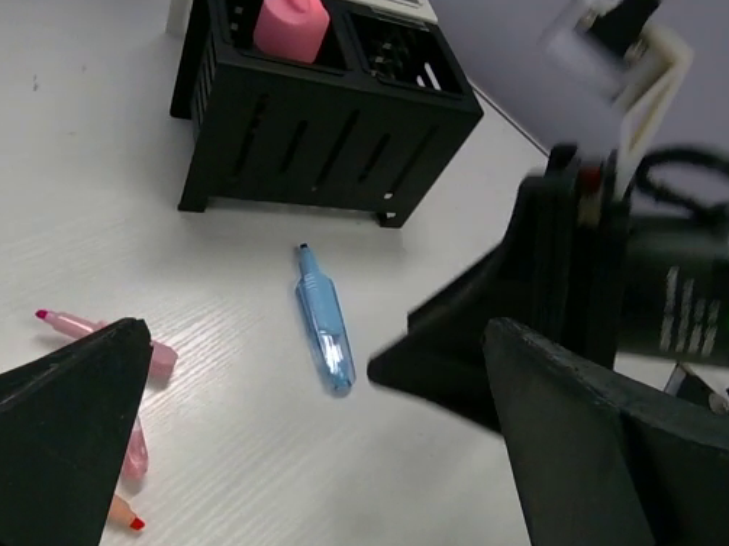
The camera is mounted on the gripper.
Which of the two, the black compartment box at pixel (306, 145) or the spot at pixel (187, 409), is further from the camera? Use a full sentence. Of the black compartment box at pixel (306, 145) and the spot at pixel (187, 409), the more distant from the viewpoint is the black compartment box at pixel (306, 145).
Tell me how far it is between the blue marker at pixel (322, 338) and the black compartment box at pixel (306, 145). A rough figure will do. Use a full sentence. The distance separating the blue marker at pixel (322, 338) and the black compartment box at pixel (306, 145) is roughly 0.13 meters.
The spot at pixel (244, 165) is how far from the spot at pixel (148, 252)? A rough figure will do. Use a full sentence. The actual distance between the spot at pixel (148, 252) and the spot at pixel (244, 165) is close to 0.09 meters.
I'd like to know the distance between the spot at pixel (531, 193) and the spot at pixel (281, 355). A rough figure will do. Reply in plain English. Straight-line distance, the spot at pixel (531, 193) to the spot at pixel (281, 355): 0.23 meters.
Which is the far one, the spot at pixel (531, 193) or the blue marker at pixel (322, 338)? Use a full sentence. Between the spot at pixel (531, 193) and the blue marker at pixel (322, 338), the more distant from the lens is the blue marker at pixel (322, 338).
Estimate the distance from the camera to the spot at pixel (281, 355). A rough figure will do. Use a full sentence. The range from the camera to the spot at pixel (281, 355) is 0.37 meters.
I need the actual distance from the spot at pixel (373, 110) to the spot at pixel (550, 161), not the on-screen one. A rough figure will do. Use a full sentence. Taking depth into account, the spot at pixel (373, 110) and the spot at pixel (550, 161) are 0.15 meters apart.
